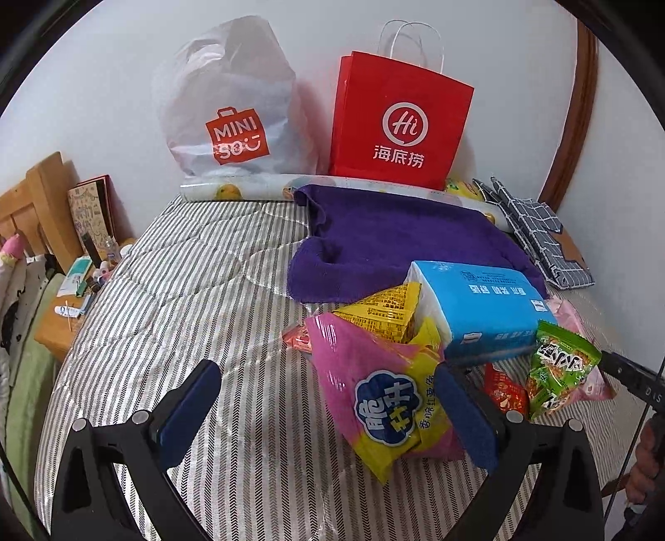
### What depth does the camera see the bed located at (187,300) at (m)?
Somewhere near 0.221 meters.

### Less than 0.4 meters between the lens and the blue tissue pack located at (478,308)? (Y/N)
Y.

